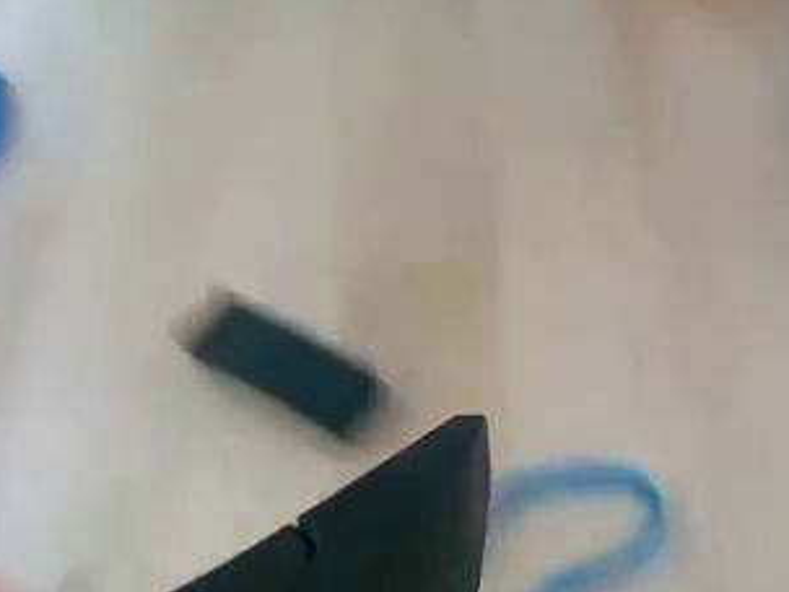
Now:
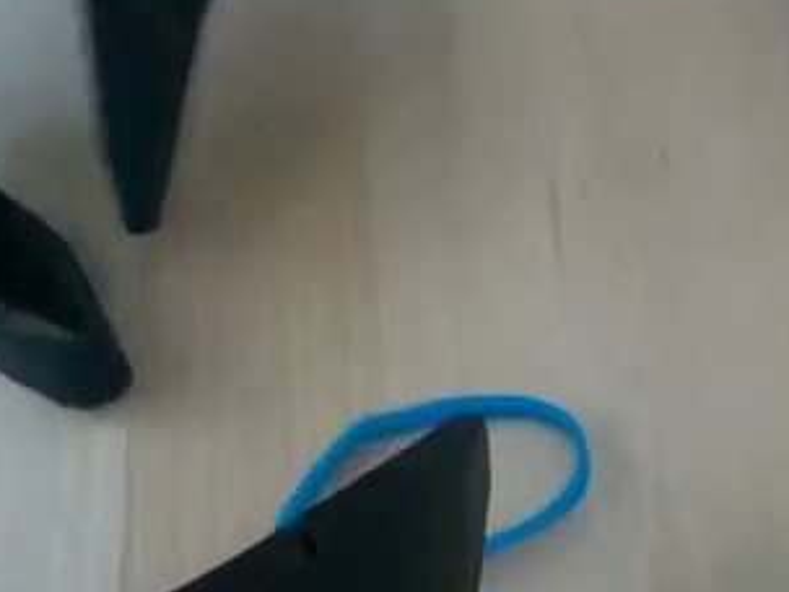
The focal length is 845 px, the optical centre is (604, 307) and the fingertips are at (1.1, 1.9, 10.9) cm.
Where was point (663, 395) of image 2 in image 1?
[712, 467]
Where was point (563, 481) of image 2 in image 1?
[639, 529]
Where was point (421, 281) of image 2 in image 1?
[535, 379]
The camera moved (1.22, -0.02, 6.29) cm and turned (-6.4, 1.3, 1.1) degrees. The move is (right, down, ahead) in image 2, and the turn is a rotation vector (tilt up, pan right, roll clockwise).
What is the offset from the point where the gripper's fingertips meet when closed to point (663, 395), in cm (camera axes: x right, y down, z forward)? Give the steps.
In image 1: (712, 467)
Lens distortion: small
With the camera's turn undone = (712, 467) rotated by (6.4, -1.3, -1.1) degrees = (693, 369)
Shift in x = 693 - 663 = 30 px
Pixels from centre = 693 - 604 = 89 px
Depth = (focal length * move right - pixels from centre * move ahead) / shift = (845 * 1.22 - 89 * 6.29) / 30 = (1030.9 - 559.81) / 30 = 471.09 / 30 = 15.7 cm
Right of the camera = (x - centre x) * depth / focal length = (663 - 604) * 15.7 / 845 = 1.1 cm
Down from the camera = (y - centre y) * depth / focal length = (395 - 307) * 15.7 / 845 = 1.6 cm
From the fingertips = (right, down, depth) - fingertips = (1.1, 1.6, 15.7) - (1.1, 1.9, 10.9) = (0.0, -0.3, 4.8) cm
Between the fingers? no
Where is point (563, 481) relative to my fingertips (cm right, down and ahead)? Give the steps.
In image 1: (639, 529)
Lens distortion: small
With the camera's turn undone = (639, 529) rotated by (6.4, -1.3, -1.1) degrees = (622, 430)
Shift in x = 622 - 563 = 59 px
Pixels from centre = 622 - 604 = 18 px
Depth = (focal length * move right - pixels from centre * move ahead) / shift = (845 * 1.22 - 18 * 6.29) / 59 = (1030.9 - 113.22) / 59 = 917.68 / 59 = 15.6 cm
Right of the camera = (x - centre x) * depth / focal length = (563 - 604) * 15.6 / 845 = -0.8 cm
Down from the camera = (y - centre y) * depth / focal length = (481 - 307) * 15.6 / 845 = 3.2 cm
From the fingertips = (right, down, depth) - fingertips = (-0.8, 3.2, 15.6) - (1.1, 1.9, 10.9) = (-1.9, 1.3, 4.7) cm
Between the fingers? no
